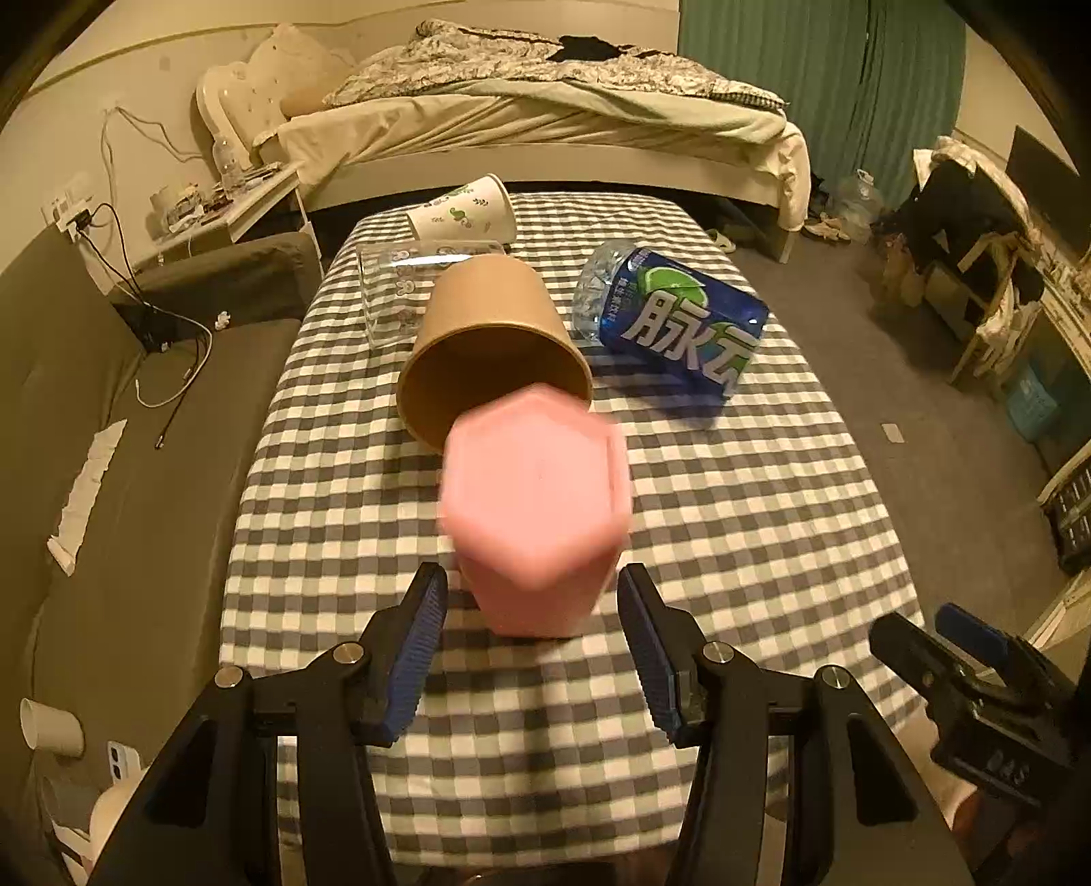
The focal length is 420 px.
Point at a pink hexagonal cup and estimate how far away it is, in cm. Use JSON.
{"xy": [536, 499], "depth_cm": 10.2}
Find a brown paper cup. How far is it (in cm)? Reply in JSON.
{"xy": [471, 318], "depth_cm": 15.9}
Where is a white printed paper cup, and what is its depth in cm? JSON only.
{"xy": [475, 210], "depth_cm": 29.6}
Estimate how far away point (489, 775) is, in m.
0.14
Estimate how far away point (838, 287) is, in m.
1.32
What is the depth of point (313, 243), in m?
0.63
